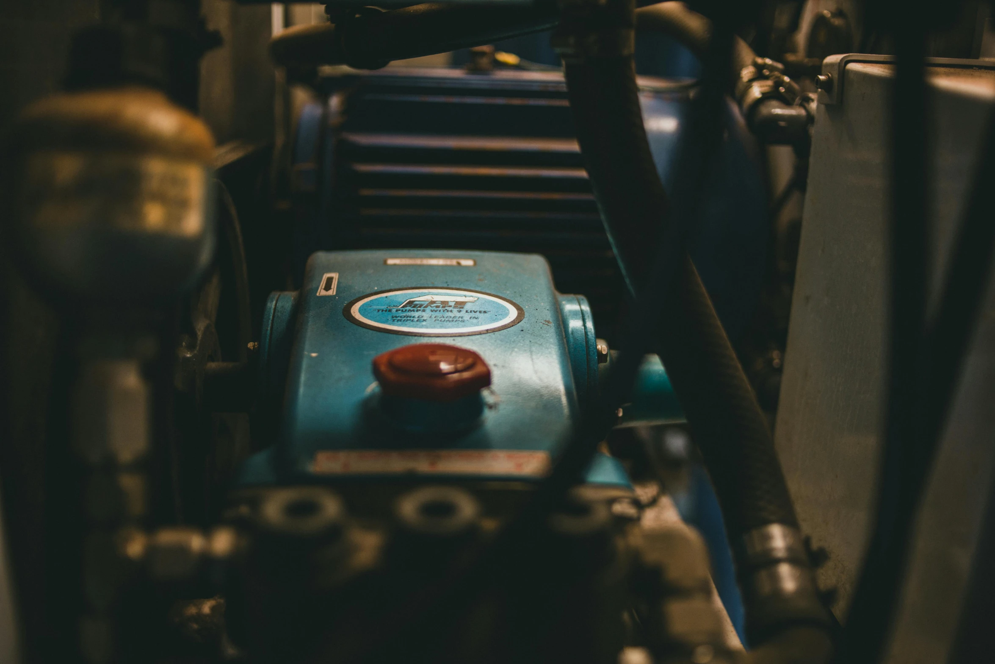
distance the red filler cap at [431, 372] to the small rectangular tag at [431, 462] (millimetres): 35
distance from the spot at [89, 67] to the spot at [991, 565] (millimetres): 360
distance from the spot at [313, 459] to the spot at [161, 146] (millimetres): 142
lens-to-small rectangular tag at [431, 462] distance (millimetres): 389
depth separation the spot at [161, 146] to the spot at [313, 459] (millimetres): 95
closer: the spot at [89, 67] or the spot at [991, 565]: spot at [89, 67]
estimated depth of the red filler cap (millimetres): 397
